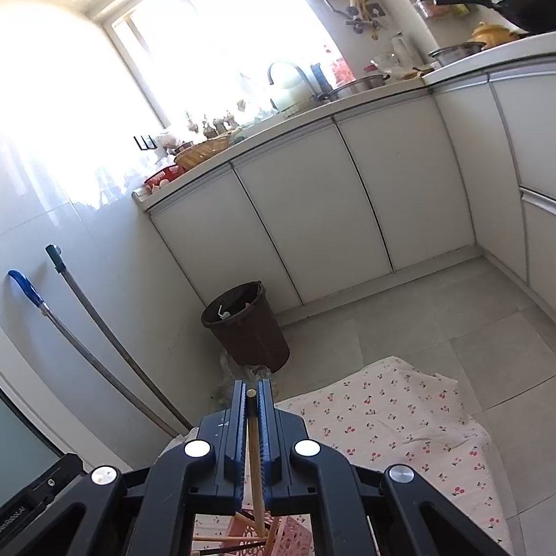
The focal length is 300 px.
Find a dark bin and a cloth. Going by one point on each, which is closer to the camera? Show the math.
Dark bin: at (251, 336), depth ≈ 103.0 cm
Cloth: at (389, 413), depth ≈ 43.9 cm
Comparison: 43.9 < 103.0
Closer to the camera: cloth
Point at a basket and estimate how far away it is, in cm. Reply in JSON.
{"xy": [208, 149], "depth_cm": 104.9}
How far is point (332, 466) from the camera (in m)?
0.069
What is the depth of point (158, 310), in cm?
102.9
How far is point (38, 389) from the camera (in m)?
0.429
